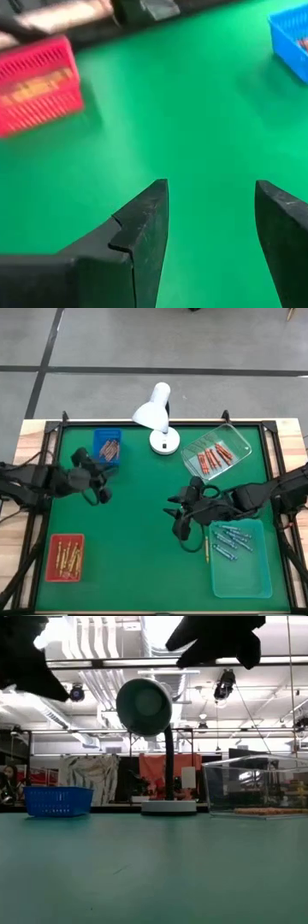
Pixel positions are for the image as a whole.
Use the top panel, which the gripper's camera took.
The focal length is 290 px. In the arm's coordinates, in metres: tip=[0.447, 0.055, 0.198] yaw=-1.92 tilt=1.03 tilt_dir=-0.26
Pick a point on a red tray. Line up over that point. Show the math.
Red tray: pixel (20, 85)
Where the gripper would land: (234, 297)
Error right in the image ≈ -0.299 m
Error up in the image ≈ 0.296 m
Image right, in the arm's axes = (cos(yaw), sin(yaw)) = (cos(-1.92), sin(-1.92)) = (-0.342, -0.940)
Image up, in the arm's axes = (-sin(yaw), cos(yaw)) = (0.940, -0.342)
Move = error right × image right + error up × image up = -0.299 × (-0.342, -0.940) + 0.296 × (0.940, -0.342) = (0.380, 0.180) m
Target = tip + move = (0.447, 0.055) + (0.380, 0.180) = (0.827, 0.235) m
Distance to move = √(0.380² + 0.180²) = 0.420 m
Lined up to begin with (within 0.02 m)? 0.420 ≥ 0.02, so no
